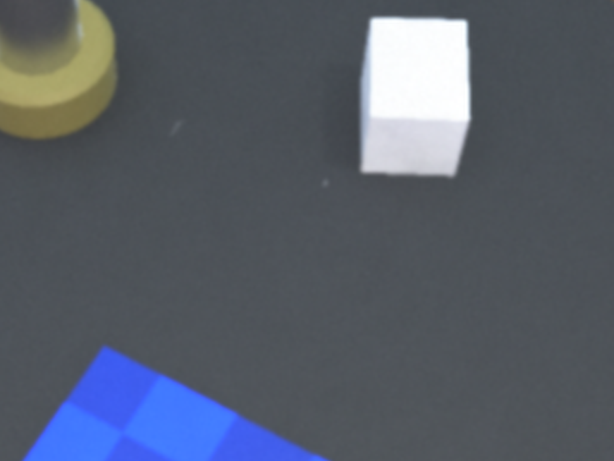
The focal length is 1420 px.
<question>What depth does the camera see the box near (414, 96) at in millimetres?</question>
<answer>718 millimetres</answer>
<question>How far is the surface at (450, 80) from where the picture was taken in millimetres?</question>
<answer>725 millimetres</answer>
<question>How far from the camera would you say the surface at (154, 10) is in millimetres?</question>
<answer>804 millimetres</answer>
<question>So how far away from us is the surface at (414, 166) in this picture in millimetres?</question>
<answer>746 millimetres</answer>
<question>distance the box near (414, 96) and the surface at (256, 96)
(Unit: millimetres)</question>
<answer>97 millimetres</answer>
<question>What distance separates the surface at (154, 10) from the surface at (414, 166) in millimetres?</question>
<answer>176 millimetres</answer>
